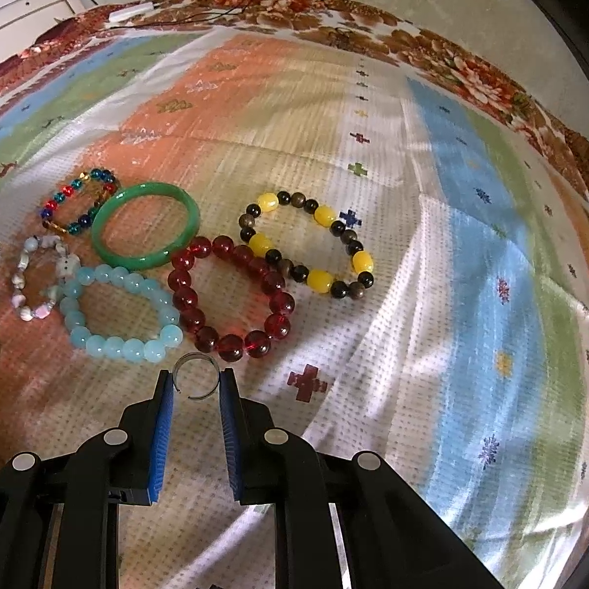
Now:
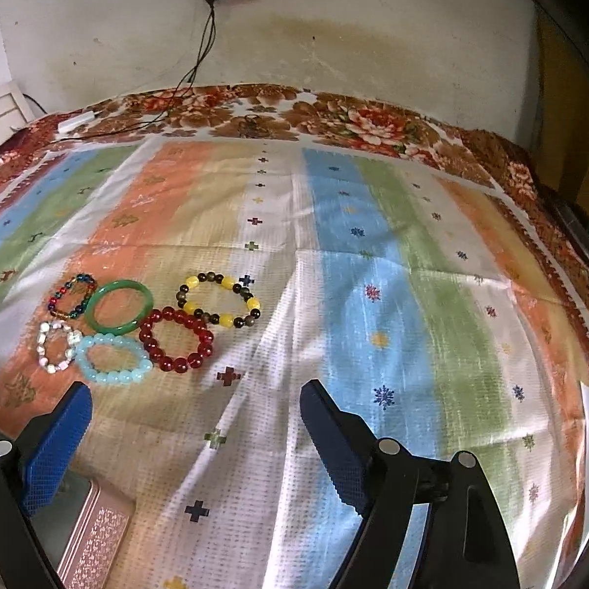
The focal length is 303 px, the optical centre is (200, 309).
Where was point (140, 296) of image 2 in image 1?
[180, 212]
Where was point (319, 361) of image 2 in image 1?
[436, 382]
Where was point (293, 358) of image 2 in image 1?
[405, 368]
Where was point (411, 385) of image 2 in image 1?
[516, 439]
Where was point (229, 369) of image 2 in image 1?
[311, 370]
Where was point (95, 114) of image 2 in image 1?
[155, 5]
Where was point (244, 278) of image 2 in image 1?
[347, 215]
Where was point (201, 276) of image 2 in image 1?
[282, 195]
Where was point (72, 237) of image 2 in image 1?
[99, 122]
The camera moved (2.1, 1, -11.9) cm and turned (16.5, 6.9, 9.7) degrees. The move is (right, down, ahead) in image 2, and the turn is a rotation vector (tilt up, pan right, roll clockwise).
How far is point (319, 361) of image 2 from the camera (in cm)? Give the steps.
Match in image 1: (436, 382)
Lens distortion: too large to triangulate
Depth by eye ≈ 24.5 cm
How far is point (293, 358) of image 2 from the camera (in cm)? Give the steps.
Match in image 1: (405, 368)
Lens distortion: too large to triangulate
Depth by eye ≈ 25.1 cm
